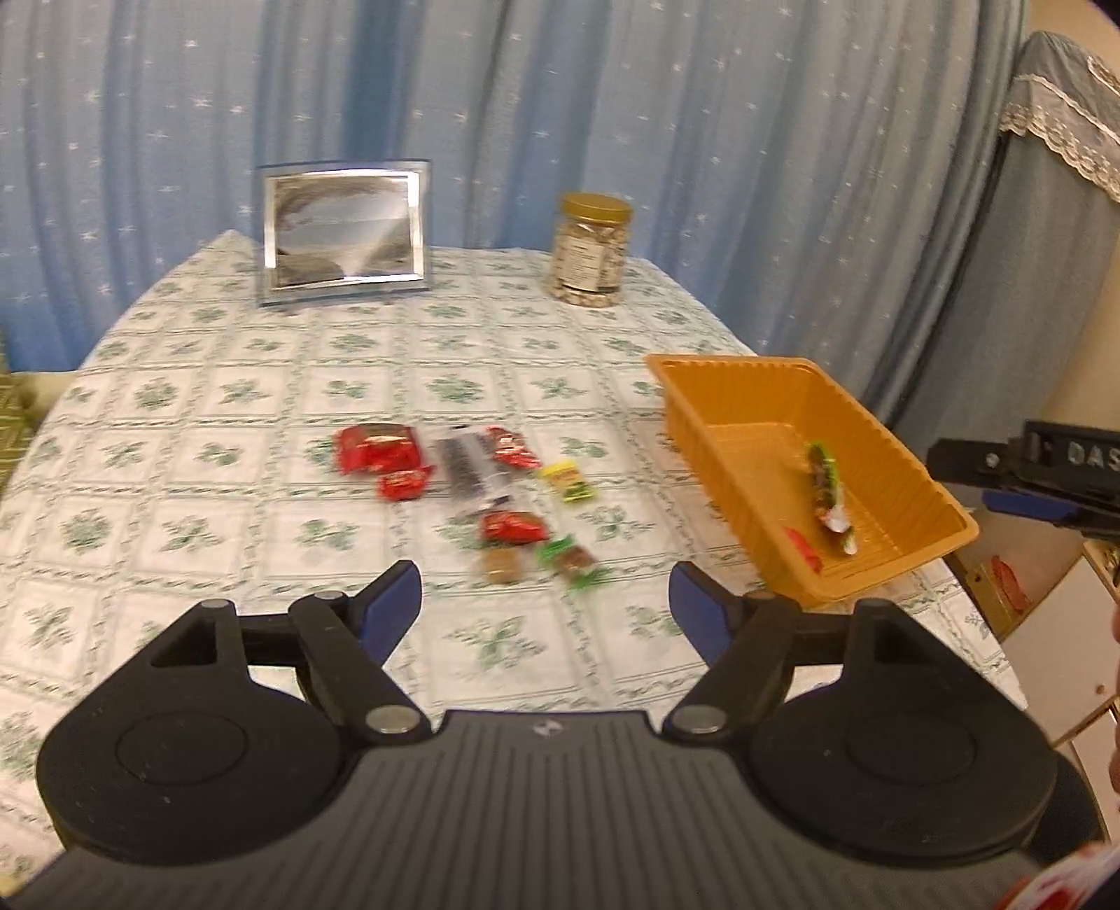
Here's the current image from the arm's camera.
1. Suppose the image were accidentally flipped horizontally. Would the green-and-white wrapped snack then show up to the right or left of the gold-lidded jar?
left
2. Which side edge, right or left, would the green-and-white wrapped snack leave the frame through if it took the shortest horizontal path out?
right
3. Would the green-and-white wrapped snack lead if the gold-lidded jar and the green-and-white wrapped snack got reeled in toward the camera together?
yes
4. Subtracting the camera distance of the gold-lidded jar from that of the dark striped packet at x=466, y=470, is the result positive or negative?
negative
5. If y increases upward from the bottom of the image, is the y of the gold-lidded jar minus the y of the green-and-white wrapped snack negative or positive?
positive
